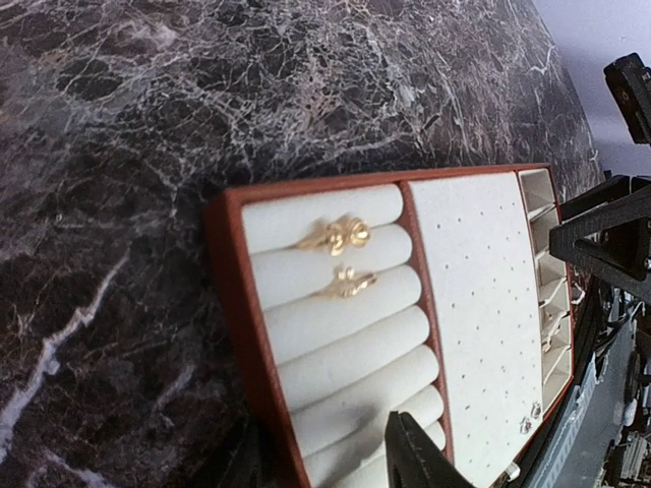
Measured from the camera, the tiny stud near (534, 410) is 152 mm away.
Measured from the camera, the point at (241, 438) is 78 mm away.
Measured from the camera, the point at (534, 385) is 152 mm away.
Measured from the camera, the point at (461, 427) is 116 mm away.
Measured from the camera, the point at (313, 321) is 88 mm away.
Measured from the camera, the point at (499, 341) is 134 mm away.
